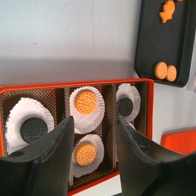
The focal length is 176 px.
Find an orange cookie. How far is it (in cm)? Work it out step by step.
Position in the image: (85, 153)
Opposite edges: (76, 162), (93, 146)
Size in the image = √((93 - 76)² + (162 - 146)²) = 23 px
Physical size ≈ 4.7 cm
Distance = focal length × physical size / size in the image = 176 × 4.7 / 23 = 36.0 cm
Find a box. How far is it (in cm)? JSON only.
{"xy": [69, 85], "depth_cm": 28.7}
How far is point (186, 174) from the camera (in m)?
0.038
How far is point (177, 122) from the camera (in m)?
0.588
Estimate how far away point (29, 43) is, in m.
0.295
